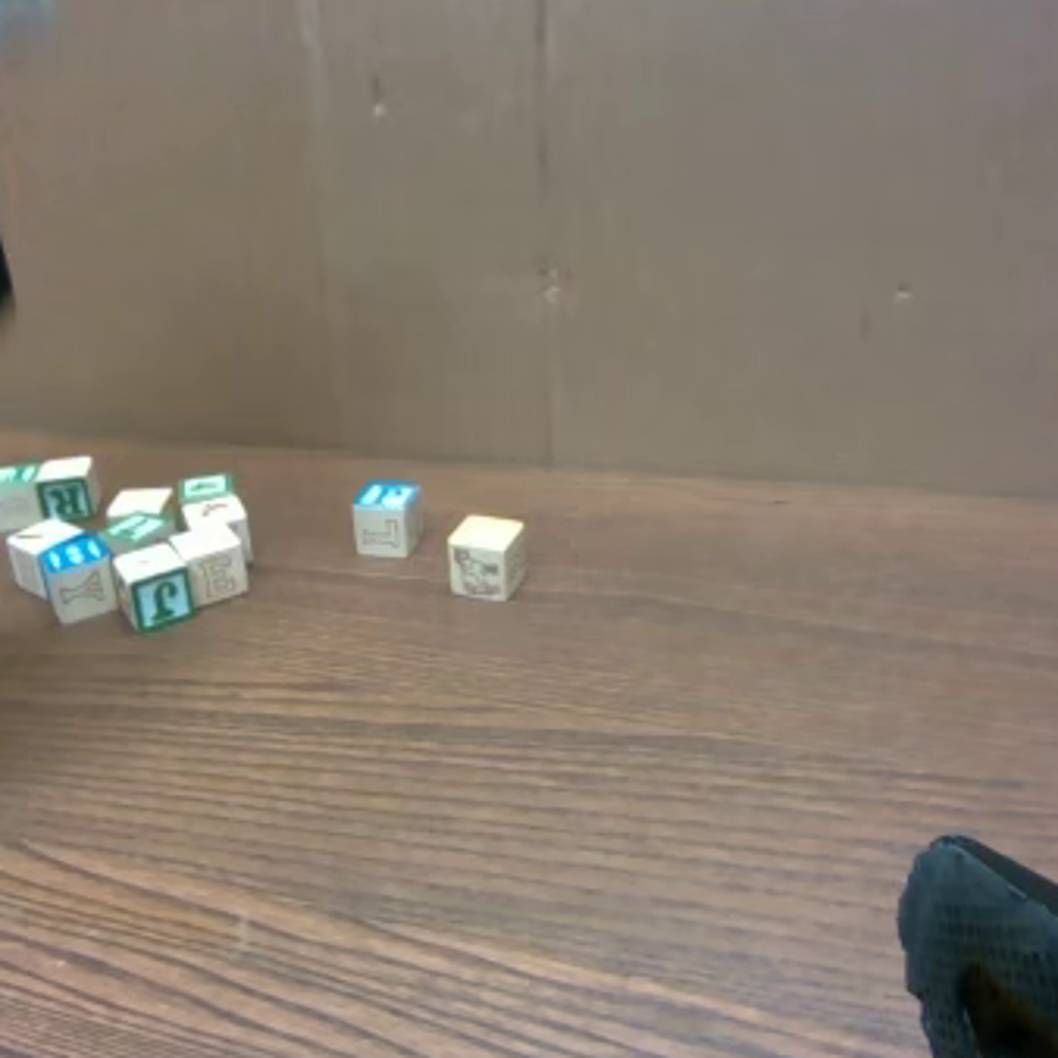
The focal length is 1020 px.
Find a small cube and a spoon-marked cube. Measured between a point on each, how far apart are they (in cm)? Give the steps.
Small cube: pixel (486, 543), depth ~ 49.2 cm
Spoon-marked cube: pixel (389, 499), depth ~ 54.3 cm
Difference in the image plane ~ 5.3 cm
Depth difference = 54.3 - 49.2 = 5.1 cm
Distance = sqrt(difference in the image plane**2 + depth difference**2) = sqrt(5.3**2 + 5.1**2) = 7.4 cm
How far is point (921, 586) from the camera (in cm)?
48.4
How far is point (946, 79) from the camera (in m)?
0.491
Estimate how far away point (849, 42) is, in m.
0.499
